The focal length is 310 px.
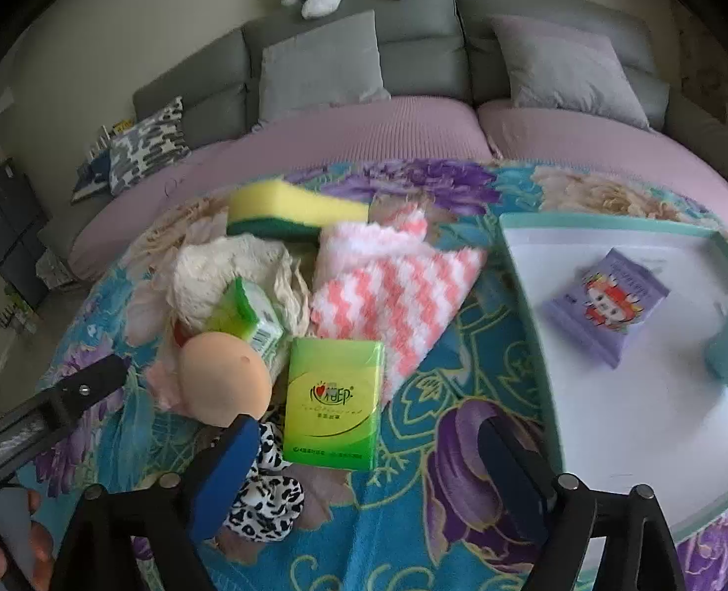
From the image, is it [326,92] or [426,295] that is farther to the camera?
[326,92]

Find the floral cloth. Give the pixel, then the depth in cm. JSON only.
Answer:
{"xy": [410, 553], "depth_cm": 10.4}

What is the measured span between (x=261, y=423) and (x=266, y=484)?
1.28 inches

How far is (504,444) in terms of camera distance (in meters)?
0.081

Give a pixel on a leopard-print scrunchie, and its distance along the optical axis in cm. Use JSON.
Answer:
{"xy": [266, 504], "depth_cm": 10.8}

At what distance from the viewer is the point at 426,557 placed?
10.1 cm

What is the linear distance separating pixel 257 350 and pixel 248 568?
123mm

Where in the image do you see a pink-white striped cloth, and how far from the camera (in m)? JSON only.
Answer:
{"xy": [395, 291], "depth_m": 0.175}

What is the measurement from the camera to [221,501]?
0.068 m

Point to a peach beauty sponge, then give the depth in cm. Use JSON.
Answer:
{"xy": [224, 378], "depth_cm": 12.0}

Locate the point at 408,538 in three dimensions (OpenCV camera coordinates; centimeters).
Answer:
(2.1, 11.5, 11.0)

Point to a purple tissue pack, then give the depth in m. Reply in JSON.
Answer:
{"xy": [606, 306], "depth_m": 0.151}

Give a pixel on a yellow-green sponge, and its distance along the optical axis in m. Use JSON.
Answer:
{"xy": [291, 209], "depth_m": 0.183}

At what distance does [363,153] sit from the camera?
0.438 meters

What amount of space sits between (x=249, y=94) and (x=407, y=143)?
0.863 m

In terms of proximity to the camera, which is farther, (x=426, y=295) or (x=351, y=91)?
(x=351, y=91)

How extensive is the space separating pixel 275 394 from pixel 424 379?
8.6 centimetres

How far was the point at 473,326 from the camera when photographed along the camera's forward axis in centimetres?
18.2

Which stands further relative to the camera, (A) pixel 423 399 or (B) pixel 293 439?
(A) pixel 423 399

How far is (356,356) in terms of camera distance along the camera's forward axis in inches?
5.66

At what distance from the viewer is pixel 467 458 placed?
0.432 ft

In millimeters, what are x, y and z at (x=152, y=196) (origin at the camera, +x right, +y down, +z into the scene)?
(-608, -310, 698)

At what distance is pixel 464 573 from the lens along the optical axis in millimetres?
90
